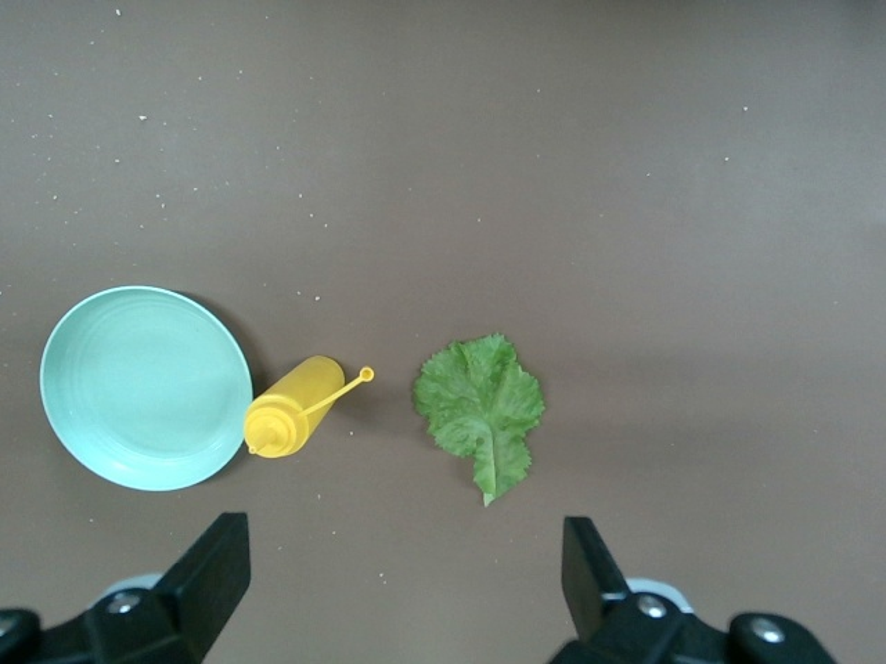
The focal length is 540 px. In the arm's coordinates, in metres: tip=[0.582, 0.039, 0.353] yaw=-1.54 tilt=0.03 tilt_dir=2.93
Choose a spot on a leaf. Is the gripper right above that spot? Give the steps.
Leaf: pixel (478, 400)
Spot straight below the gripper: (434, 344)
Offset right in the image ≈ 0.041 m
Offset up in the image ≈ -0.053 m
Image right, in the arm's axes = (cos(yaw), sin(yaw)) = (cos(-1.54), sin(-1.54)) = (0.031, -1.000)
Image up, in the arm's axes = (-sin(yaw), cos(yaw)) = (1.000, 0.031)
Move = offset right · image right + offset up · image up = 0.041 · (0.031, -1.000) + (-0.053) · (1.000, 0.031) = (-0.052, -0.043) m
Goal = tip + move = (0.582, 0.039) + (-0.052, -0.043) = (0.530, -0.004) m
Length of the move = √((-0.052)² + (-0.043)²) = 0.067 m
Lined up (within 0.02 m)? 0.067 ≥ 0.02, so no
